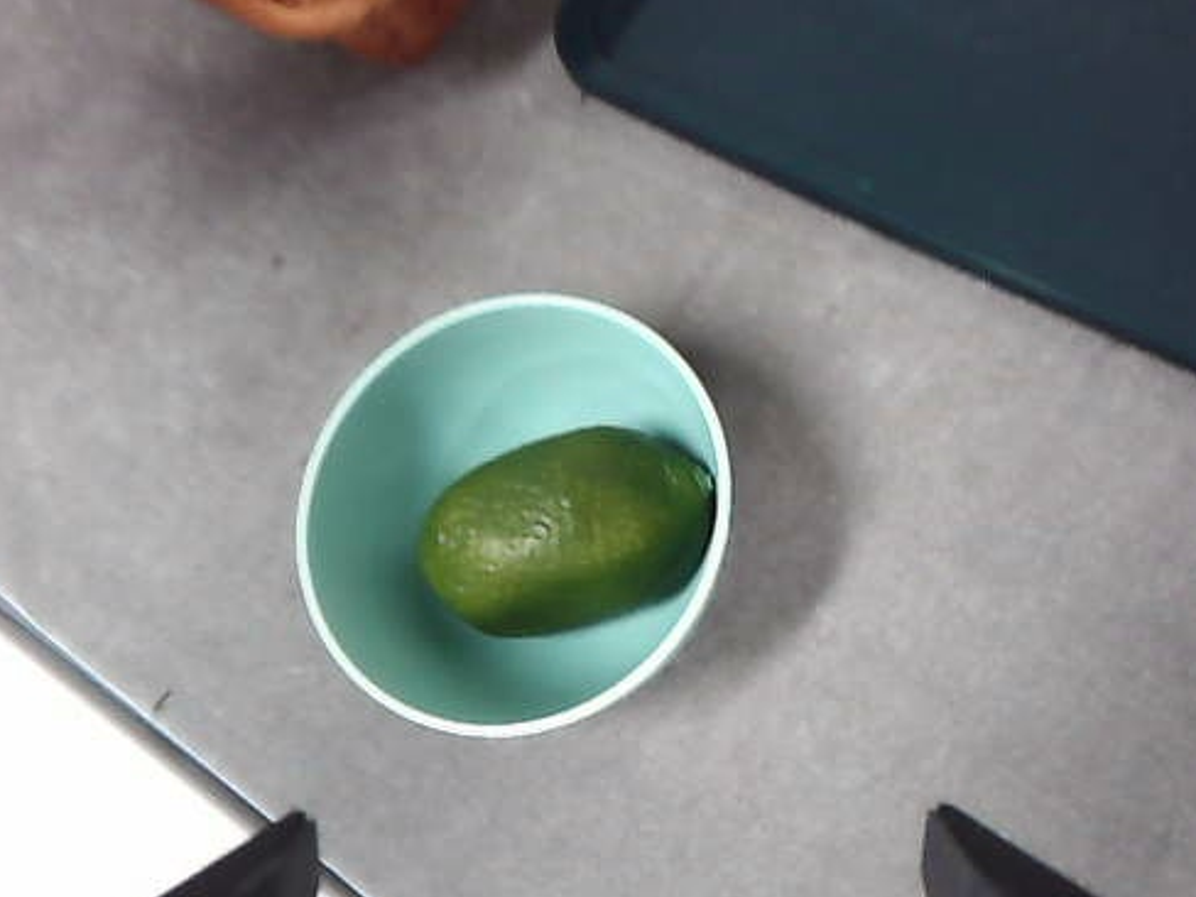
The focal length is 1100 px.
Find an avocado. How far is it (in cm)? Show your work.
Pixel: (562, 530)
Edges: (540, 442), (595, 623)
Apparent span = sqrt((595 - 540)^2 + (623 - 442)^2) = 189 px
Real span ≈ 5.2 cm
Distance = focal length * real span / apparent span = 1100 * 5.2 / 189 = 30.3 cm
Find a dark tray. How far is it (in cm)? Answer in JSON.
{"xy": [1040, 143], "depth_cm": 32.4}
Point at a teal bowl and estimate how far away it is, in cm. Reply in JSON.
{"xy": [346, 611], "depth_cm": 29.8}
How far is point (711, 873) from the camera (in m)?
0.307
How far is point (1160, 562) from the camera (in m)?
0.293
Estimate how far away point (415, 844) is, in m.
0.332
